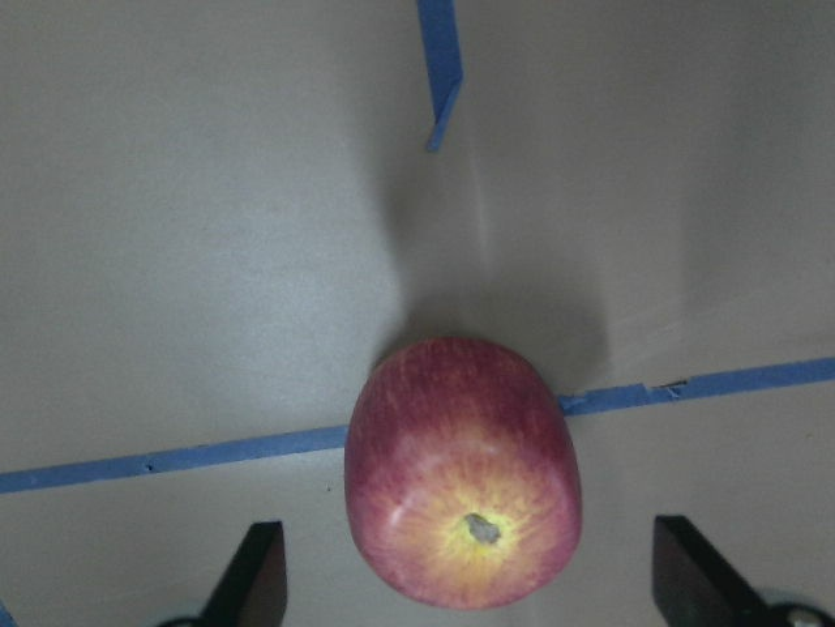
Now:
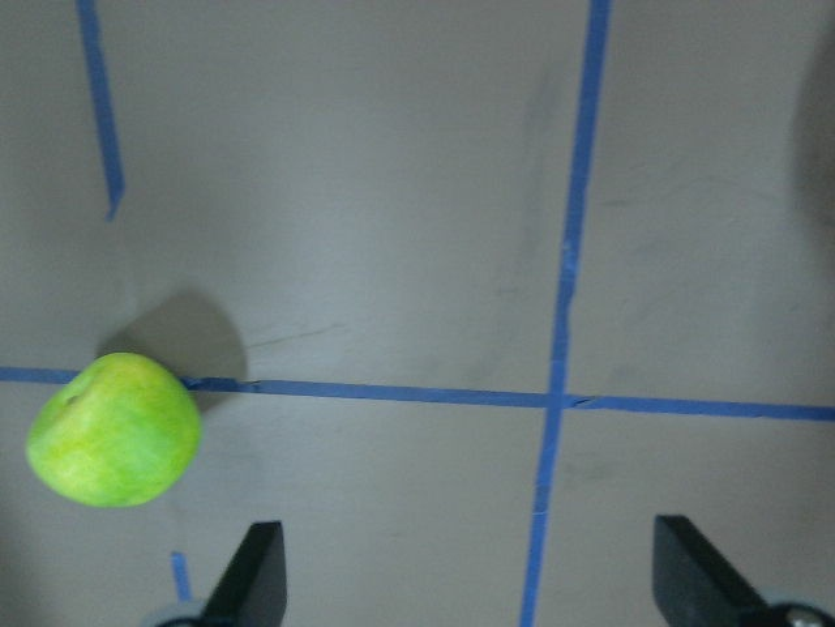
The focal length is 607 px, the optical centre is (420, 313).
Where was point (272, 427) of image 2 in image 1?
[698, 451]
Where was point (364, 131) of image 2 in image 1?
out of view
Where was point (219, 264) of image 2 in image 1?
[633, 190]
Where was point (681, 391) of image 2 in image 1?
out of view
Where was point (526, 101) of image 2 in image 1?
out of view
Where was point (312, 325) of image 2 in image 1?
[792, 268]
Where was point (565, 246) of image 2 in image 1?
out of view
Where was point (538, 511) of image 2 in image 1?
out of view
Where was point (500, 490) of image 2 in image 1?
out of view
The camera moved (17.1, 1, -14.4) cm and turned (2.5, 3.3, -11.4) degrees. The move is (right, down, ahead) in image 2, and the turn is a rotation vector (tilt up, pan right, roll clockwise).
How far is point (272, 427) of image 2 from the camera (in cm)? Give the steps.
Match in image 1: (698, 451)
Lens distortion: small
Corrected for the turn = (698, 451) rotated by (-2.5, -3.3, 11.4) degrees = (626, 524)
Shift in x = 626 - 272 = 354 px
Pixels from centre = 626 - 420 = 206 px
Depth = (focal length * move right - pixels from centre * move ahead) / shift = (607 * 17.1 - 206 * (-14.4)) / 354 = (10379.7 - (-2966.4)) / 354 = 13346.1 / 354 = 37.7 cm
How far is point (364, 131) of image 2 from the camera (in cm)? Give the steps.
Match in image 1: out of view, so can't triangulate
Depth ~ 30.3 cm
